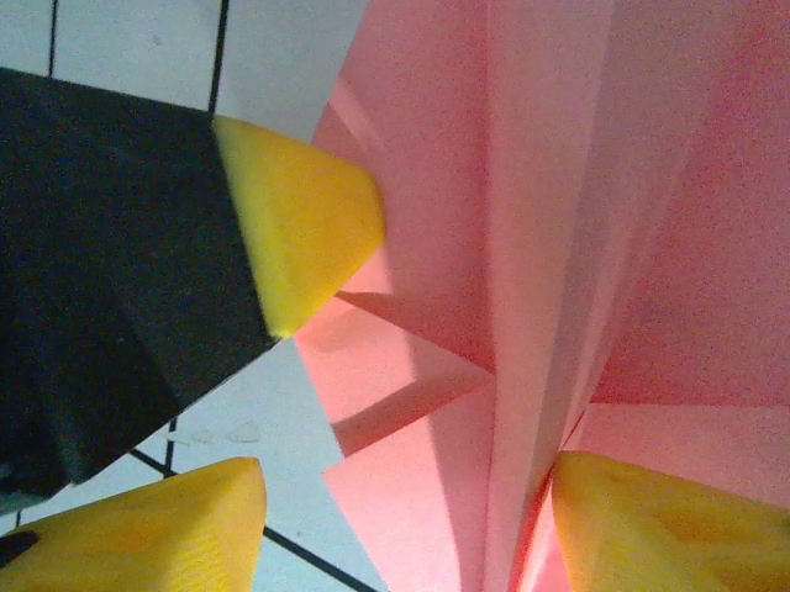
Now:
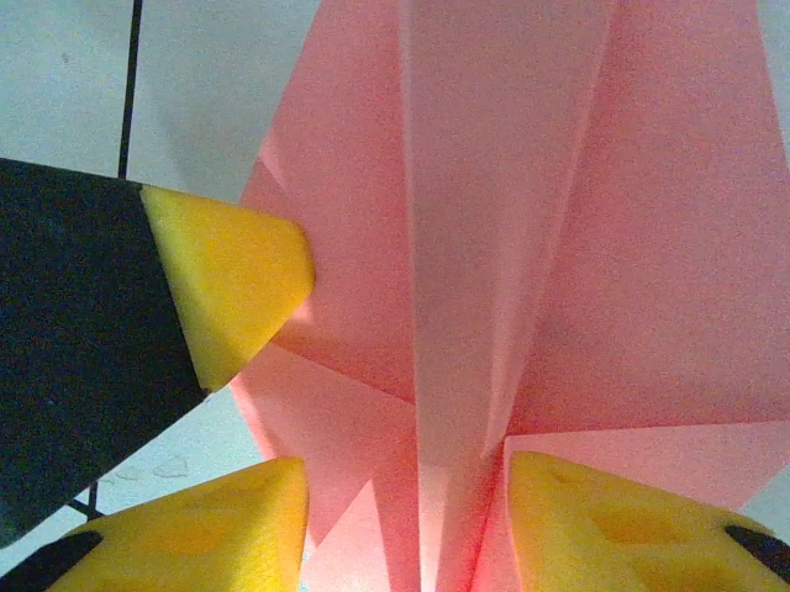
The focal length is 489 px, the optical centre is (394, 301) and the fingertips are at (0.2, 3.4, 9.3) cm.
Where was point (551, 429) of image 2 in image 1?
[644, 400]
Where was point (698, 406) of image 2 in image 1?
out of view
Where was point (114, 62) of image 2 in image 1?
[204, 49]
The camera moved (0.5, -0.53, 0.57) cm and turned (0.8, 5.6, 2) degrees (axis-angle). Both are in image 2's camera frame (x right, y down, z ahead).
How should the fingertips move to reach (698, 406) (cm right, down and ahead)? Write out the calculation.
Match in image 1: out of view, so can't triangulate
Estimated depth ≈ 8.6 cm
Right of the camera = (x - centre x) * depth / focal length = (698 - 394) * 8.6 / 489 = 5.3 cm
Down from the camera = (y - centre y) * depth / focal length = (406 - 301) * 8.6 / 489 = 1.8 cm
Offset = (right, down, depth) - fingertips = (5.3, 1.8, 8.6) - (0.2, 3.4, 9.3) = (5.1, -1.6, -0.7) cm
Is that point where the fingertips would close? no
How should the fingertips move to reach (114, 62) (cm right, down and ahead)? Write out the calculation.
Match in image 1: (204, 49)
Lens distortion: small
Corrected for the turn = (204, 49) rotated by (-0.8, -5.6, -2) degrees = (139, 54)
Shift in x = 139 - 114 = 25 px
Pixels from centre = 139 - 394 = -255 px
Depth = (focal length * move right - pixels from centre * move ahead) / shift = (489 * 0.5 - (-255) * 0.57) / 25 = (244.5 - (-145.35)) / 25 = 389.85 / 25 = 15.6 cm
Right of the camera ≈ -9.1 cm
Down from the camera ≈ -7.7 cm
Offset = (right, down, depth) - fingertips = (-9.1, -7.7, 15.6) - (0.2, 3.4, 9.3) = (-9.3, -11.1, 6.3) cm
Is that point where the fingertips would close? no
